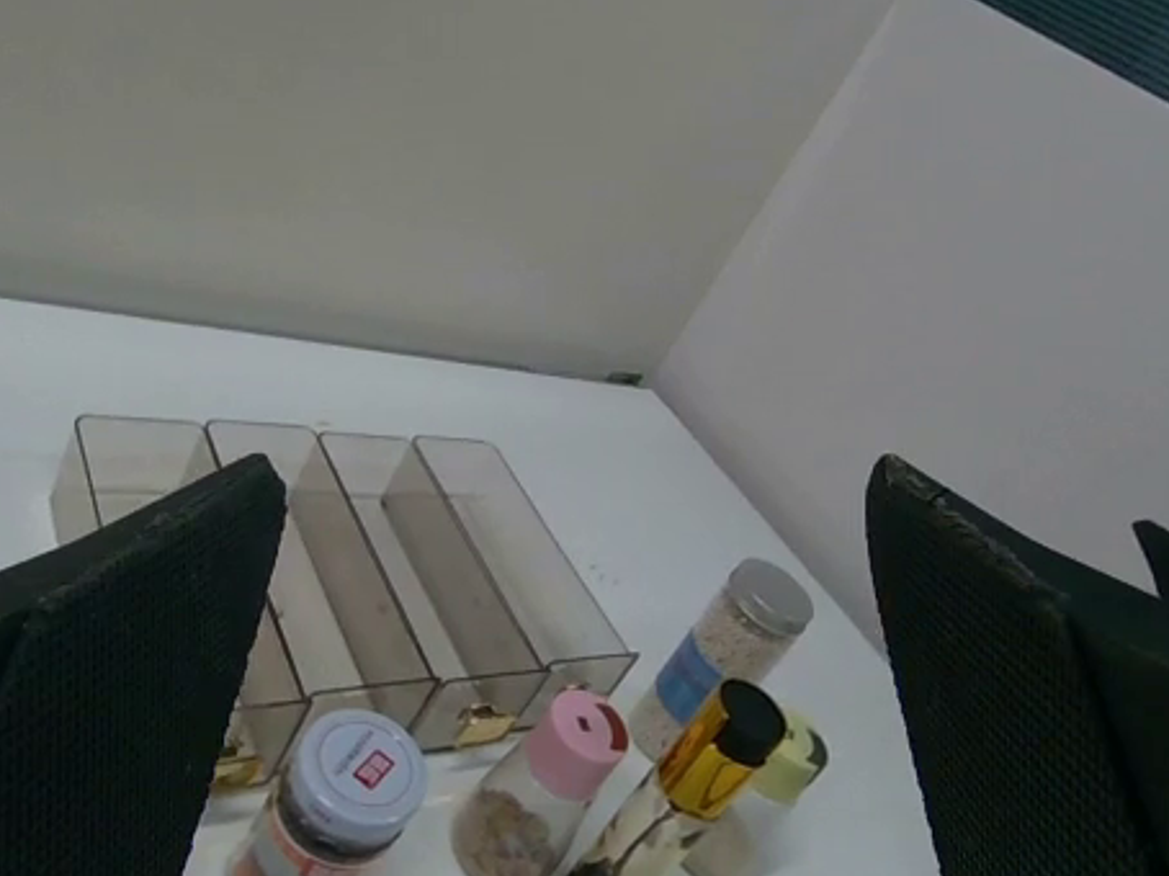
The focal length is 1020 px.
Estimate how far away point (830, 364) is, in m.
1.09
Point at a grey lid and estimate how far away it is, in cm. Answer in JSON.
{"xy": [766, 591], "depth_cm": 64.5}
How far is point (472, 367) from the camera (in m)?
1.02
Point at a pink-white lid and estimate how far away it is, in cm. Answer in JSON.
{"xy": [575, 745], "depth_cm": 50.8}
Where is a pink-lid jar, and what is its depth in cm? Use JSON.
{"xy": [518, 820], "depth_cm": 52.8}
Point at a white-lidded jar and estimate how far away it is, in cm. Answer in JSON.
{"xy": [346, 797], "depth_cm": 42.8}
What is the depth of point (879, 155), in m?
1.07
